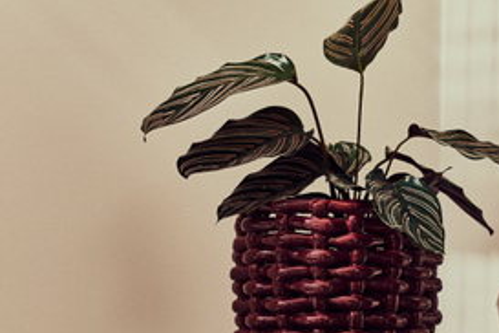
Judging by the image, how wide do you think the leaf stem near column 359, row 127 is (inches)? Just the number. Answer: 0.1
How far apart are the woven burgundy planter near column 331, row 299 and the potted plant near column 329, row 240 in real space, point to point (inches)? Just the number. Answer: 2.0
